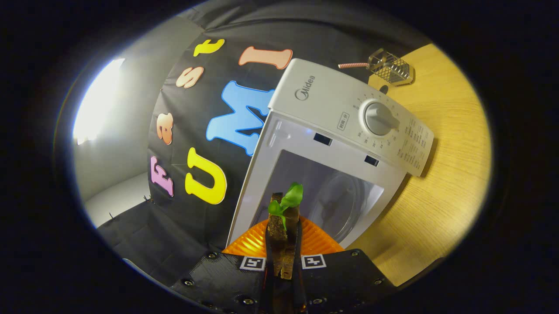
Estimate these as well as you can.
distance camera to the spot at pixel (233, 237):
225 mm.
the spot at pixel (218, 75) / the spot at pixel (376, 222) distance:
919 mm.
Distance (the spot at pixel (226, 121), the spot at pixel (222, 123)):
26 mm.
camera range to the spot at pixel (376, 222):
200 mm.
